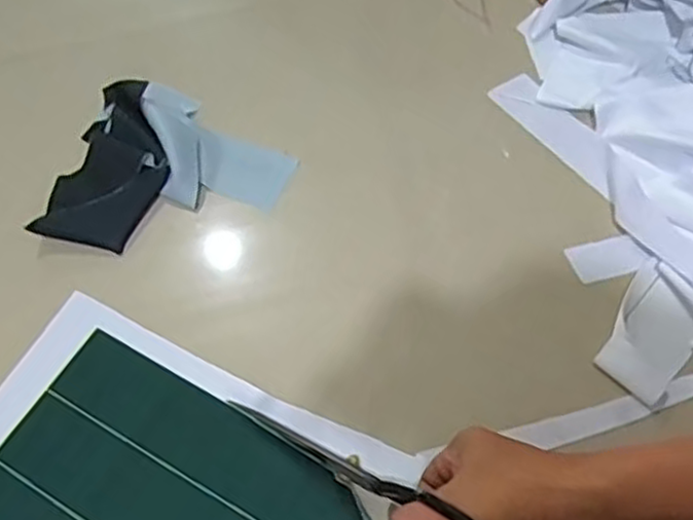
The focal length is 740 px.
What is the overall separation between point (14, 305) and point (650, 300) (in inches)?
20.16

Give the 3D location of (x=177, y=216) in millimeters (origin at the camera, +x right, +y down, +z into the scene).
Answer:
(-146, -38, 641)

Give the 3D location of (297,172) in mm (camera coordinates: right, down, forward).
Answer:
(-44, -79, 670)

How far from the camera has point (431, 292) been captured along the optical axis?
0.61 meters

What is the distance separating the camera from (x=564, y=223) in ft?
2.05

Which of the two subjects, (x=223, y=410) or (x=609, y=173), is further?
(x=609, y=173)

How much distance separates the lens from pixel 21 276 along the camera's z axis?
24.64 inches

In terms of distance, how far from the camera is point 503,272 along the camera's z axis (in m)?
0.61

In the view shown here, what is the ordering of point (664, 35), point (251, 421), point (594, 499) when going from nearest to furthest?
point (594, 499), point (251, 421), point (664, 35)

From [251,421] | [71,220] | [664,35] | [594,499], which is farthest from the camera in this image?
[664,35]

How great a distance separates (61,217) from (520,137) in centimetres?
40.9

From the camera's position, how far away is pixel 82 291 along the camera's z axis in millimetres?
617

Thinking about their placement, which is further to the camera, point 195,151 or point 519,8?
point 519,8

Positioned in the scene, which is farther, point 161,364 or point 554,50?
point 554,50

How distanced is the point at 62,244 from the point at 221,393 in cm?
20.0

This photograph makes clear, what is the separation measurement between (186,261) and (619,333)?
0.35 meters

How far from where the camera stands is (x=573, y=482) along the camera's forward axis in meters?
0.40

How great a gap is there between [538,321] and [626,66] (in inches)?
10.63

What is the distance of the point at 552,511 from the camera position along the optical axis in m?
0.40

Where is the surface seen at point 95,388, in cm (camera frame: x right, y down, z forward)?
(-19.2, 9.9, 56.8)

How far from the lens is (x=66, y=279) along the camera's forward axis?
62.1 cm

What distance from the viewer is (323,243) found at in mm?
634

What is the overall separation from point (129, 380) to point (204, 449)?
83mm
